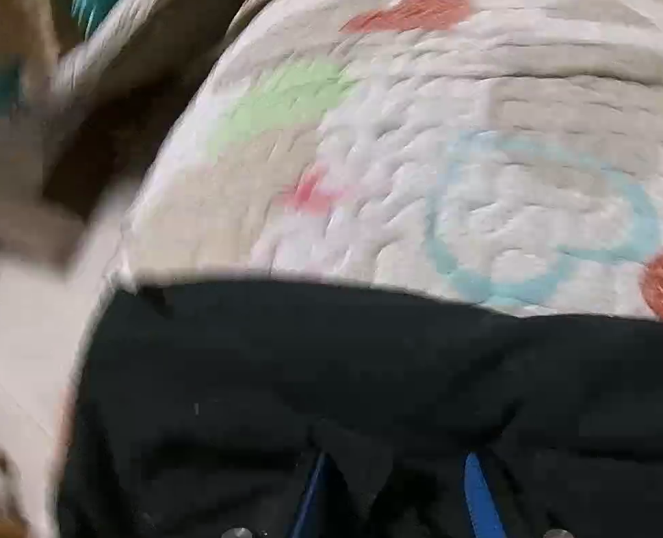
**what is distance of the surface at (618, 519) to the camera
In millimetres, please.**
82 millimetres.

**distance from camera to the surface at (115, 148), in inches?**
Looks like 42.3 inches.

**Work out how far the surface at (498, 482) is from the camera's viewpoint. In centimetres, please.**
About 8.3 centimetres.

